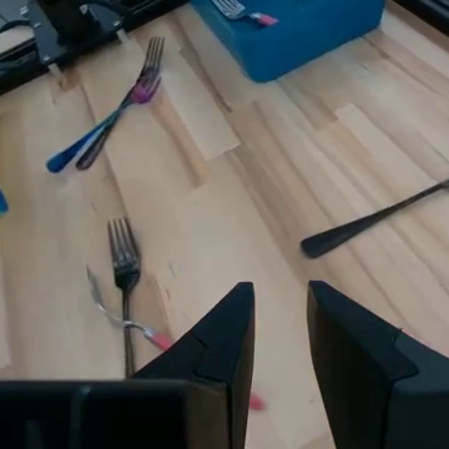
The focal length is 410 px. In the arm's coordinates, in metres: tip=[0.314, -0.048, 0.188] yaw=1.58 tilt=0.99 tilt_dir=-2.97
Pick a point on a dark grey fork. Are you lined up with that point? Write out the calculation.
Dark grey fork: at (126, 256)
Spot straight below the gripper: (333, 420)
Error right in the image ≈ -0.171 m
Error up in the image ≈ 0.142 m
Image right, in the arm's axes = (cos(yaw), sin(yaw)) = (cos(1.58), sin(1.58)) = (-0.009, 1.000)
Image up, in the arm's axes = (-sin(yaw), cos(yaw)) = (-1.000, -0.009)
Move = error right × image right + error up × image up = -0.171 × (-0.009, 1.000) + 0.142 × (-1.000, -0.009) = (-0.140, -0.172) m
Goal = tip + move = (0.314, -0.048) + (-0.140, -0.172) = (0.174, -0.220) m
Distance to move = √((-0.140)² + (-0.172)²) = 0.222 m
Lined up (within 0.02 m)? 0.222 ≥ 0.02, so no
